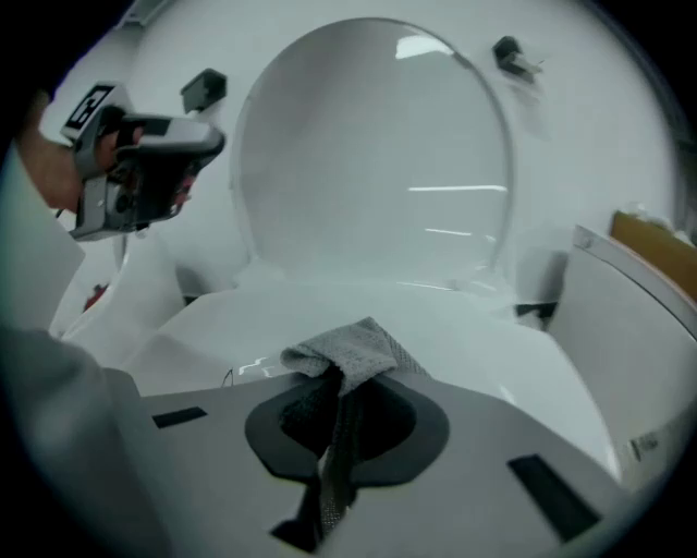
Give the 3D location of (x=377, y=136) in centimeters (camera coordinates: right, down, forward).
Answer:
(2.9, -16.6, 15.5)

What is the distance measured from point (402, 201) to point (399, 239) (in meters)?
0.043

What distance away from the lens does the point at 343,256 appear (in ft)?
0.639

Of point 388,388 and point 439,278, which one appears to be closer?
point 388,388

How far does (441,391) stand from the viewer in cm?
6.2

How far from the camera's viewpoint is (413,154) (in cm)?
15.3

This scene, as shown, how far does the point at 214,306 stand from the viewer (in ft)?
0.459

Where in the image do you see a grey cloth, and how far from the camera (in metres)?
(349, 354), 0.096 metres

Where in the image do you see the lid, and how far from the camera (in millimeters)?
[370,164], 164 millimeters

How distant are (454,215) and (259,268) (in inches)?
9.80

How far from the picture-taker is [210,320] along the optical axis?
13.0 centimetres

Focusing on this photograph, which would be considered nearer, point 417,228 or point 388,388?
point 388,388

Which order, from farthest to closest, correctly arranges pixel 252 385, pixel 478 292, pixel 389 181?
pixel 389 181 → pixel 478 292 → pixel 252 385

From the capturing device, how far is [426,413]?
0.162ft

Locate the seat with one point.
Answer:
[468,338]

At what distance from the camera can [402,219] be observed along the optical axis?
171mm

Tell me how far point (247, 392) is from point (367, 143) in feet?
0.791

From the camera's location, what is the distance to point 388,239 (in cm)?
17.9

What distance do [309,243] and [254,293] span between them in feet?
0.290

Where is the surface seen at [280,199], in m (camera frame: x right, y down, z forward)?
(-0.093, -0.104, 0.193)
